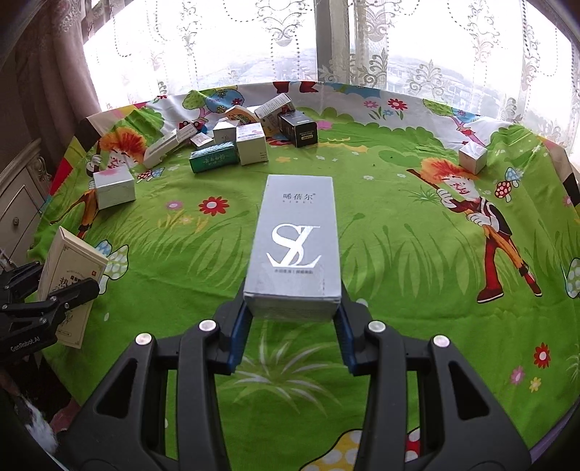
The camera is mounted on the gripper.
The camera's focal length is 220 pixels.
In camera coordinates, point column 214, row 182 has a depth of 281 millimetres.
Out of point column 257, row 247 and point column 420, row 113, closest to the camera is point column 257, row 247.
The distance between the lens and point column 450, row 280 is 158 millimetres.
The estimated depth of point column 282, row 259 from the camera is 100 millimetres.
